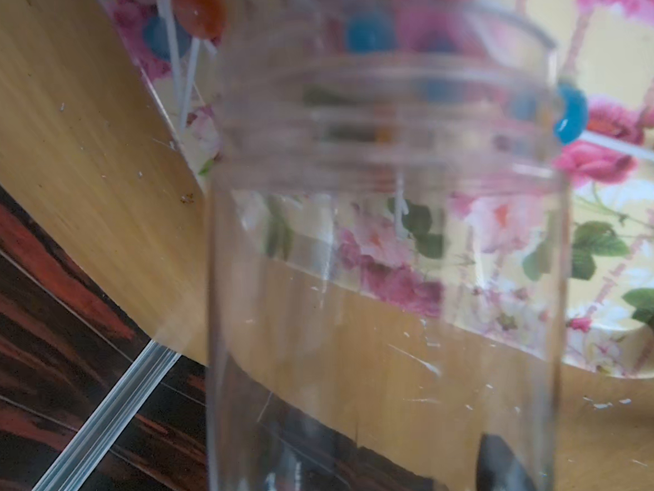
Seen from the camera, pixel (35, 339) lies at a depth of 50.5cm.
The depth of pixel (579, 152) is 9.7cm.
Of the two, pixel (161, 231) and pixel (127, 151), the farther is pixel (161, 231).
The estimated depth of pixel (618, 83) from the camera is 8.1cm.
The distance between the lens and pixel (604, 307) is 13.3cm.
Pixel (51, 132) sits 23.8cm from the camera.
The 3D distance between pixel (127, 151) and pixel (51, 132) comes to 6.0cm.
